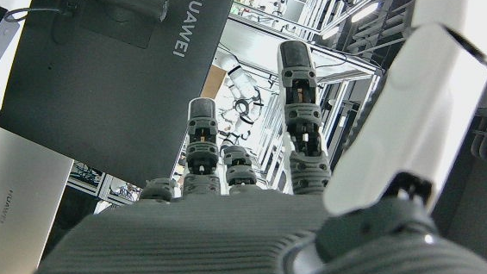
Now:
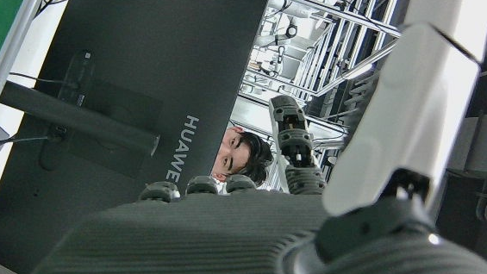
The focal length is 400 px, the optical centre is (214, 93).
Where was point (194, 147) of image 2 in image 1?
[202, 18]
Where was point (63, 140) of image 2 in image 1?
[73, 15]
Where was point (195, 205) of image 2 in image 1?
on the gripper
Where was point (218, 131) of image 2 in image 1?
[225, 2]
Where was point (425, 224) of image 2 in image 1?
on the gripper
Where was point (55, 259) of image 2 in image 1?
on the gripper
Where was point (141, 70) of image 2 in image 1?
out of view
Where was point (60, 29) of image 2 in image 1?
out of view
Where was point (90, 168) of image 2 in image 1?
[101, 41]
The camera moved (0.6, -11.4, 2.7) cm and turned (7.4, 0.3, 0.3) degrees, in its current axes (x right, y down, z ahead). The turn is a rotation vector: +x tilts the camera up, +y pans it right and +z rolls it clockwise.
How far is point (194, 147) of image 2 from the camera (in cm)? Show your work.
Match in image 1: (202, 18)
Lens distortion: small
Corrected for the turn = (202, 18) rotated by (-7.4, -0.3, -0.3) degrees = (200, 71)
Shift in y = 71 − 147 = -76 px
Pixels from centre = 71 − 93 = -22 px
Depth = (focal length × move down − pixels from centre × move ahead) / shift = (400 × (-11.4) − (-22) × 2.7) / (-76) = (-4560 − (-59.4)) / (-76) = -4500.6 / (-76) = 59.2 cm
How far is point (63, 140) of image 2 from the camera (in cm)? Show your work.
Match in image 1: (73, 15)
Lens distortion: small
Corrected for the turn = (73, 15) rotated by (-7.4, -0.3, -0.3) degrees = (73, 68)
Shift in y = 68 − 140 = -72 px
Pixels from centre = 68 − 93 = -25 px
Depth = (focal length × move down − pixels from centre × move ahead) / shift = (400 × (-11.4) − (-25) × 2.7) / (-72) = (-4560 − (-67.5)) / (-72) = -4492.5 / (-72) = 62.4 cm
